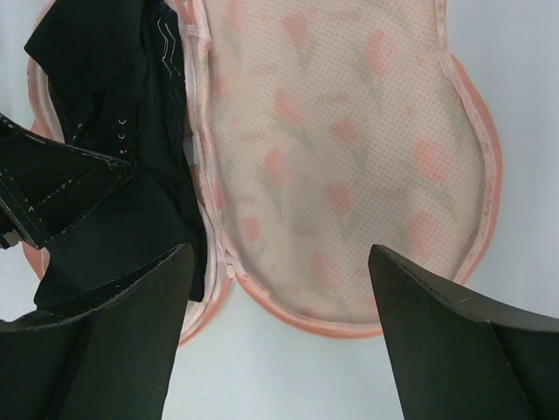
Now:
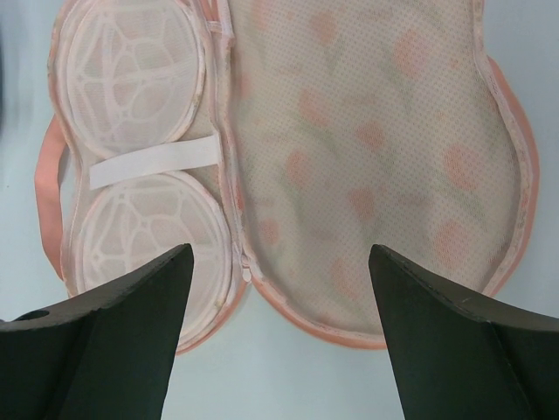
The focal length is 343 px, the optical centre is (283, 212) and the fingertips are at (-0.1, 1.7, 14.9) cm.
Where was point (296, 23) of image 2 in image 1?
[270, 24]
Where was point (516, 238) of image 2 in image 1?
[483, 225]
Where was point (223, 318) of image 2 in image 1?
[210, 315]
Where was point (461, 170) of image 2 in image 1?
[431, 163]
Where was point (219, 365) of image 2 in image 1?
[208, 361]
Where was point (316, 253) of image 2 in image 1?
[297, 248]
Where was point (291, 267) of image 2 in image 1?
[273, 262]
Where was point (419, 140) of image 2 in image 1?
[390, 135]
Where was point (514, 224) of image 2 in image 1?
[481, 212]
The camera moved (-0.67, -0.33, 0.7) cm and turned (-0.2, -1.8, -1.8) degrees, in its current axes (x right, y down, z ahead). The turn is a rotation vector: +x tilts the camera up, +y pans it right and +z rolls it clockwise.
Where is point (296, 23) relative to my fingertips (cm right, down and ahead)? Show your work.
Same point in image 1: (270, 24)
Lens distortion: small
With the camera's turn undone = (270, 24) rotated by (0.2, 1.8, 1.8) degrees = (287, 22)
Parallax in x = 287 - 296 = -9 px, too small to triangulate
Depth ≈ 23.4 cm
Right of the camera = (x - centre x) · depth / focal length = (296 - 283) · 23.4 / 343 = 0.9 cm
Down from the camera = (y - centre y) · depth / focal length = (23 - 212) · 23.4 / 343 = -12.9 cm
Offset = (right, down, depth) - fingertips = (0.9, -12.9, 23.4) - (-0.1, 1.7, 14.9) = (1.0, -14.6, 8.5) cm
Between the fingers? no
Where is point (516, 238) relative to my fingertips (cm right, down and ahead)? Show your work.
Same point in image 1: (483, 225)
Lens distortion: small
With the camera's turn undone = (483, 225) rotated by (0.2, 1.8, 1.8) degrees = (497, 231)
Parallax in x = 497 - 516 = -19 px
Pixels from centre = 497 - 283 = 214 px
Depth = (focal length · move right - pixels from centre · move ahead) / parallax = (343 · (-0.67) - 214 · 0.7) / (-19) = (-229.81 - 149.8) / (-19) = -379.61 / (-19) = 20.0 cm
Right of the camera ≈ 13.8 cm
Down from the camera ≈ 1.5 cm
Offset = (right, down, depth) - fingertips = (13.8, 1.5, 20.0) - (-0.1, 1.7, 14.9) = (13.9, -0.2, 5.1) cm
Between the fingers? no
